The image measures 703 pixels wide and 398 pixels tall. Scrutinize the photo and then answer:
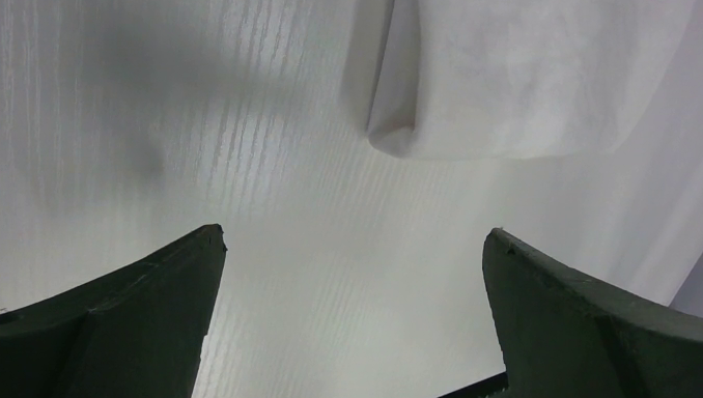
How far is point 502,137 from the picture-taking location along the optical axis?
0.219 meters

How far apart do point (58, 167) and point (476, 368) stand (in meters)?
0.355

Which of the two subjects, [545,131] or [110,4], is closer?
[110,4]

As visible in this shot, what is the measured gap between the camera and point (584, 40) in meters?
0.240

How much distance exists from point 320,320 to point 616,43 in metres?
0.238

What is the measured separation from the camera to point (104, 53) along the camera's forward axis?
0.438 feet

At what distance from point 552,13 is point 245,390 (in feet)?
0.817

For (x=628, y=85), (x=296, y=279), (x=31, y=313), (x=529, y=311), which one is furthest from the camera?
(x=628, y=85)

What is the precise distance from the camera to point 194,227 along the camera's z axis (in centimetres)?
17.8

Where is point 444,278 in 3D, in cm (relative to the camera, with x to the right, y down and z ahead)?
(6.0, 5.1, 29.4)

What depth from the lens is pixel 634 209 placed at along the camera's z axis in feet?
1.352

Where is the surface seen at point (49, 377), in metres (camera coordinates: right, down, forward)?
(-0.045, 0.026, 0.066)

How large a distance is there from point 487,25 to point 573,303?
14.1 centimetres

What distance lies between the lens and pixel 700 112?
39.2cm

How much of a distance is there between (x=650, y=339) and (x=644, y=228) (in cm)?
46.1

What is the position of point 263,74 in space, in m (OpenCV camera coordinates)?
(-0.032, -0.046, 0.164)

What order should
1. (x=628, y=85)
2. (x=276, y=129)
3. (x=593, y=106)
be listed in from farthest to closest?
(x=628, y=85), (x=593, y=106), (x=276, y=129)

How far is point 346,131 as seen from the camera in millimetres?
196

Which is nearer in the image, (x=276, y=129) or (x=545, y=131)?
(x=276, y=129)

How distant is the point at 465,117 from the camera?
20.0 cm

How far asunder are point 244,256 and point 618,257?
1.317 feet

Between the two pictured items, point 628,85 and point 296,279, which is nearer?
point 296,279

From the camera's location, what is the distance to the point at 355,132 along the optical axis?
199mm
